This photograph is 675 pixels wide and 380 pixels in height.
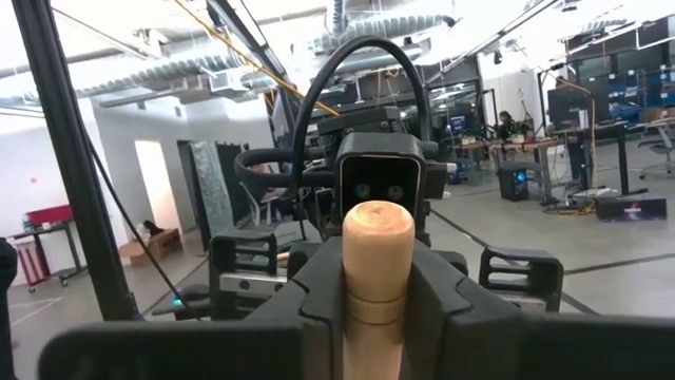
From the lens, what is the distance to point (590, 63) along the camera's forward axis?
520.9 cm

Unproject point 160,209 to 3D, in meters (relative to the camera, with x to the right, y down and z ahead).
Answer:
(-2.952, 0.292, 5.778)

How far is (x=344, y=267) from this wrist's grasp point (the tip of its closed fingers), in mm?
27

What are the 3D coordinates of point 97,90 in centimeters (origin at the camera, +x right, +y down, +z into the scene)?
(-322.5, -138.9, 460.0)

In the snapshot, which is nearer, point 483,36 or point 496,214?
point 496,214

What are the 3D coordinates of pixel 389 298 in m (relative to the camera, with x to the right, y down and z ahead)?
(0.013, 0.026, 0.082)

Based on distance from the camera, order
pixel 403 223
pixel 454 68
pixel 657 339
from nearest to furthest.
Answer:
1. pixel 657 339
2. pixel 403 223
3. pixel 454 68

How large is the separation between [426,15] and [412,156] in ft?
17.259

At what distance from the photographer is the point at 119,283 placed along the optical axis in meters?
0.523

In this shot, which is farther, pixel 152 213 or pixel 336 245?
pixel 152 213

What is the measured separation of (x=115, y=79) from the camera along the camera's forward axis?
4515 mm

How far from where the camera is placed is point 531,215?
14.239 feet

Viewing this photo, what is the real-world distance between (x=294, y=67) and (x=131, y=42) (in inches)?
83.45

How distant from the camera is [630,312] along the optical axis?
2.112 metres

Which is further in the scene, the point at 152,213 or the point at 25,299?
the point at 152,213

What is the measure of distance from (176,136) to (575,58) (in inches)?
258.92

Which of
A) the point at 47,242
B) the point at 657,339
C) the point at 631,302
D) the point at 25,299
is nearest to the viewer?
the point at 657,339

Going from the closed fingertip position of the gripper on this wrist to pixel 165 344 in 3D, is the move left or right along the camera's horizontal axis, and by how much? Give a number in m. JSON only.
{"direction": "left", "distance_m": 0.028}

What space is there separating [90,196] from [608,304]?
113.47 inches

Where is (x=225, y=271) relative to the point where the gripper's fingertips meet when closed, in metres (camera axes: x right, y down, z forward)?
(-0.072, 0.026, 0.083)

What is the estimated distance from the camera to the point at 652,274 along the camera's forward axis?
248.9 cm

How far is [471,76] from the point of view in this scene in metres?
5.916

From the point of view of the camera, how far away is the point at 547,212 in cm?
434.0

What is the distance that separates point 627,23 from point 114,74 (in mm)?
7401

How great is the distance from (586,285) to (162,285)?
4.345m

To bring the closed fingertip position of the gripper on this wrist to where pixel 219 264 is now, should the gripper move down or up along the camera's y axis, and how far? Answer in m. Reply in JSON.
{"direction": "down", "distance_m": 0.022}

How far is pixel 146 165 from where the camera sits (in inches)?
223.23
